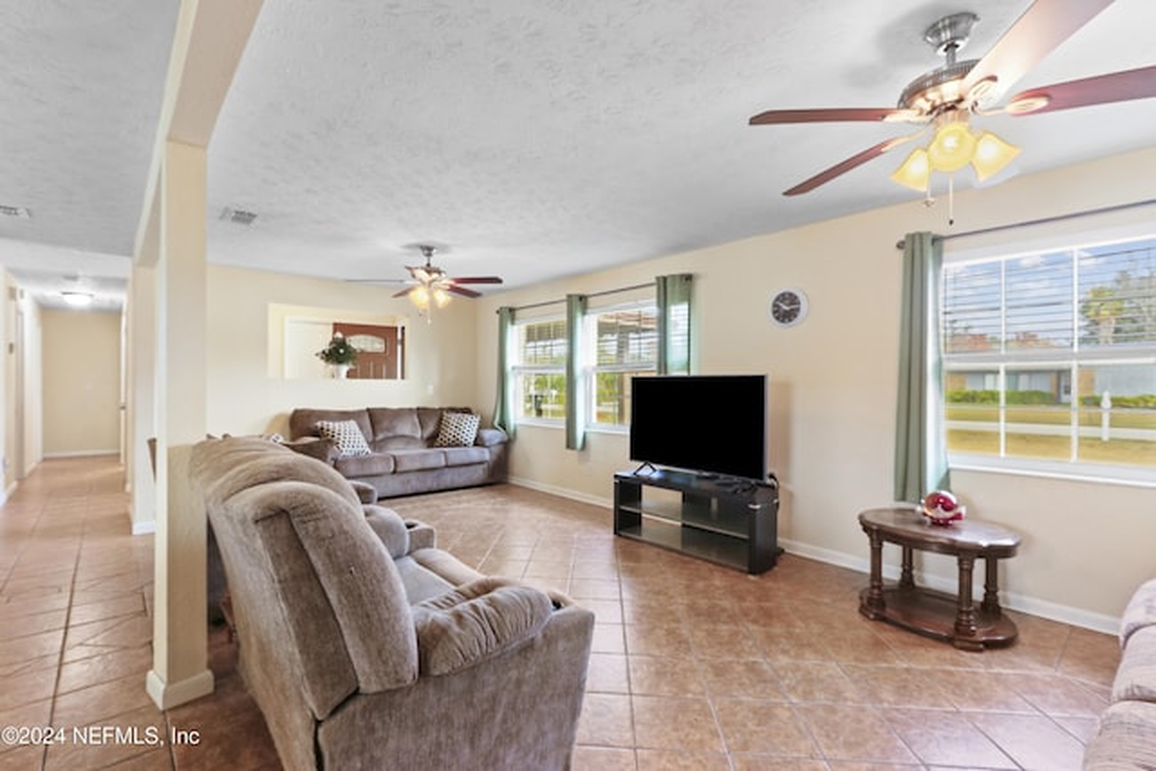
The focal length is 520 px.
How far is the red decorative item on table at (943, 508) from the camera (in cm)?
280.1
